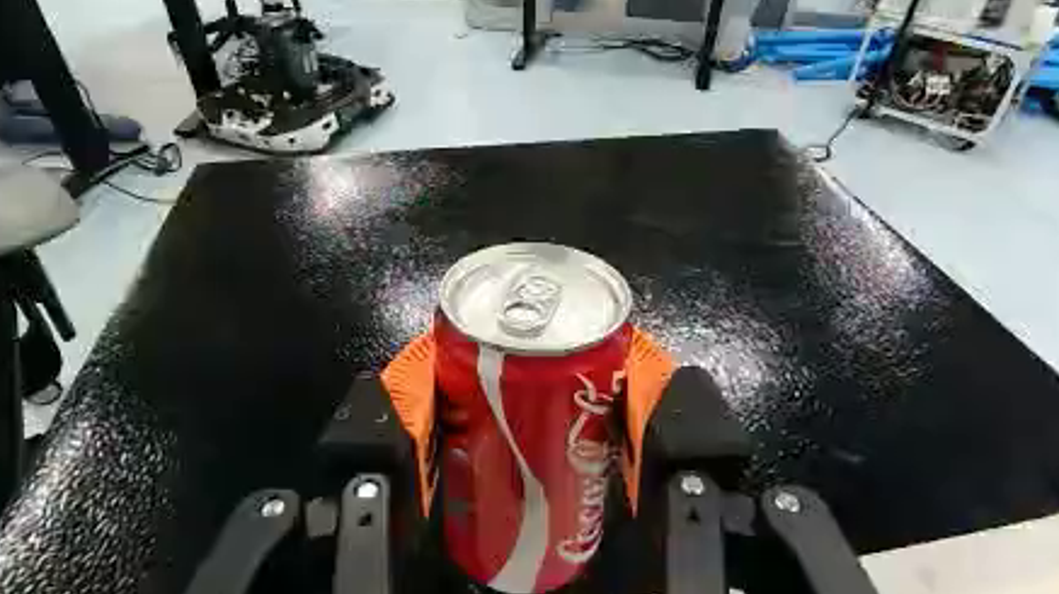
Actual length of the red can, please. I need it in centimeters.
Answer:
Estimated 11.2 centimetres.
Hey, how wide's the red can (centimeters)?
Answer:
Around 4.8 centimetres, I'd say.
